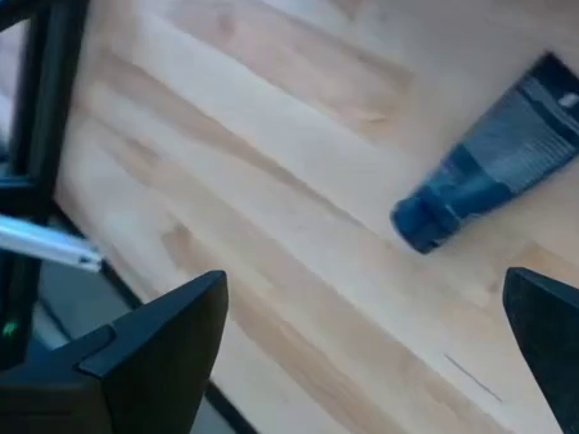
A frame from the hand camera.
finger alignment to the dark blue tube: 0.066 m right / 0.019 m up
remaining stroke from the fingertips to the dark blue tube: 0.091 m
